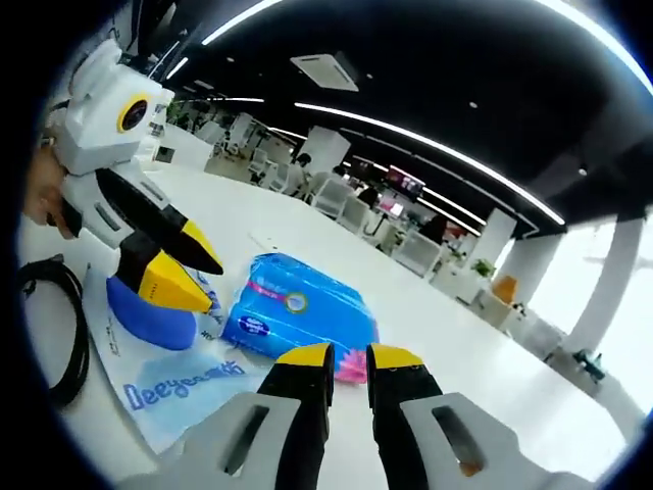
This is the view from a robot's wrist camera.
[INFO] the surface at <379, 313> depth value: 36.1 centimetres
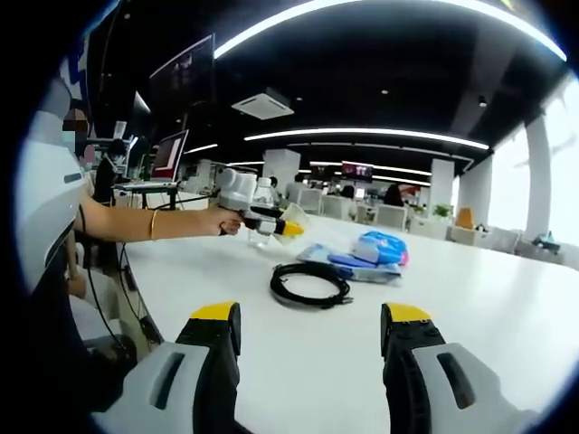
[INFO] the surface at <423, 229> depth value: 247.8 centimetres
